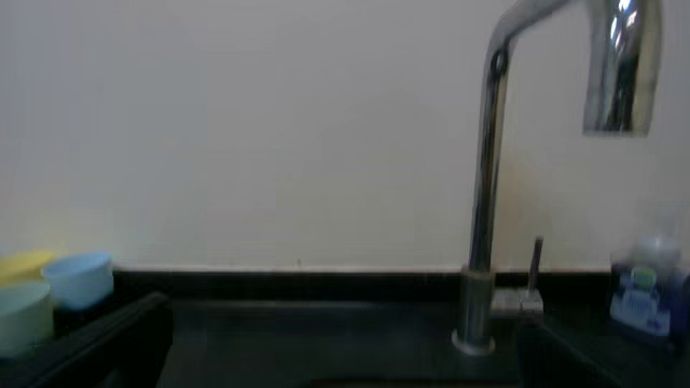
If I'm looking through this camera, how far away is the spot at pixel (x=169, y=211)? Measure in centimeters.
51.4cm
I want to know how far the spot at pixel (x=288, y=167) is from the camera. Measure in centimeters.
48.9cm
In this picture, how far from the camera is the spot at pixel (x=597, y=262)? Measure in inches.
19.4in
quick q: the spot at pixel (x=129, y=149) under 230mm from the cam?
no
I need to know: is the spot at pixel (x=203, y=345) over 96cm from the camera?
no
